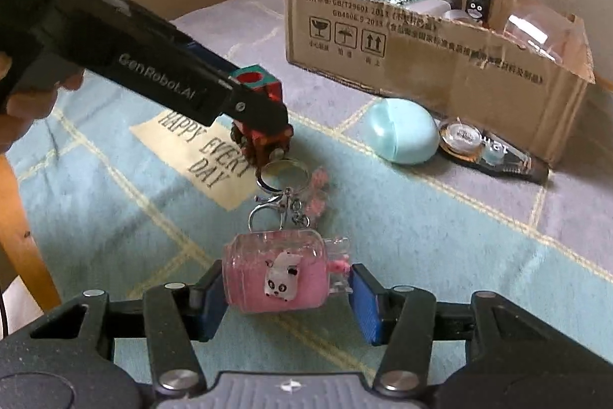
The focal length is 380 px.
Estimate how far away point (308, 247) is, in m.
0.132
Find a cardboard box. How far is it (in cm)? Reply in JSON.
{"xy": [472, 74], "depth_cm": 23.0}
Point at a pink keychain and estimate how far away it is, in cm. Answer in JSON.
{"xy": [282, 269], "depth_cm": 12.6}
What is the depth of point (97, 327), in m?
0.071
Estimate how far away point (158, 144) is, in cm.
25.5
